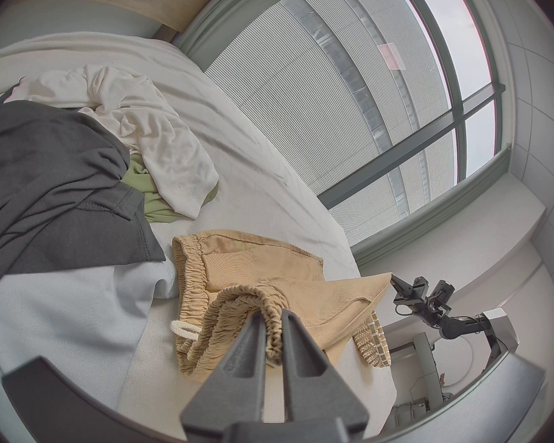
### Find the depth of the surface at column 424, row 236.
~64 in.

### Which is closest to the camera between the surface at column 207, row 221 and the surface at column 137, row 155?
The surface at column 137, row 155.

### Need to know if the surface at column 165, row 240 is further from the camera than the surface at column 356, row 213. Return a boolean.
False

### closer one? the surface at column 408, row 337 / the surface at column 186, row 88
The surface at column 186, row 88.

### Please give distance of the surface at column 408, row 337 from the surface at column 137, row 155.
~109 in.

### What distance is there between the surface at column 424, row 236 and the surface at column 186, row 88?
~96 in.

